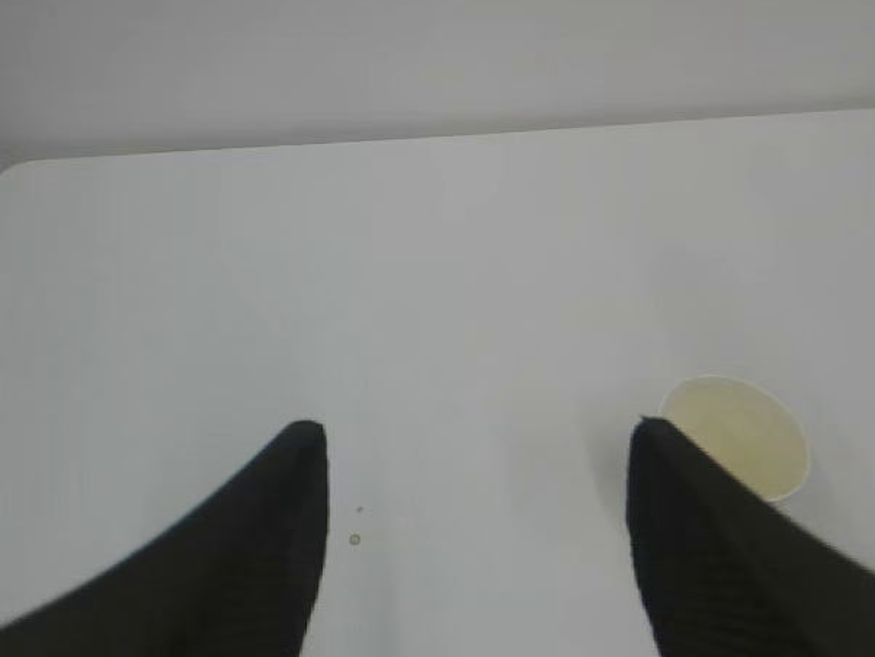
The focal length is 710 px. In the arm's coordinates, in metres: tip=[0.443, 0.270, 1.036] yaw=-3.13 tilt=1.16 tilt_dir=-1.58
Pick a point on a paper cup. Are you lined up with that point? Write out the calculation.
Paper cup: pixel (744, 433)
Going straight down, the gripper lands: below the image
Gap right in the image ≈ 0.159 m
Gap up in the image ≈ 0.156 m
Image right, in the arm's axes = (cos(yaw), sin(yaw)) = (cos(-3.13), sin(-3.13)) = (-1.000, -0.012)
Image up, in the arm's axes = (-sin(yaw), cos(yaw)) = (0.012, -1.000)
Move = gap right × image right + gap up × image up = 0.159 × (-1.000, -0.012) + 0.156 × (0.012, -1.000) = (-0.157, -0.158) m
Goal = tip + move = (0.443, 0.270) + (-0.157, -0.158) = (0.286, 0.112) m
Length of the move = √((-0.157)² + (-0.158)²) = 0.223 m
Lined up (within 0.02 m)? 0.223 ≥ 0.02, so no
